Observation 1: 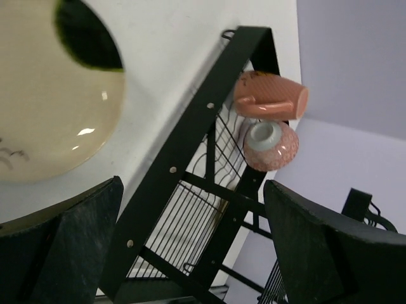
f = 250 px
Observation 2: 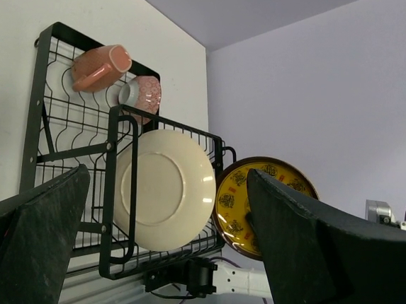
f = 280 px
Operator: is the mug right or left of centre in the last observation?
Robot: Left
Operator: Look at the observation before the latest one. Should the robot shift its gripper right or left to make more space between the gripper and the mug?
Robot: Left
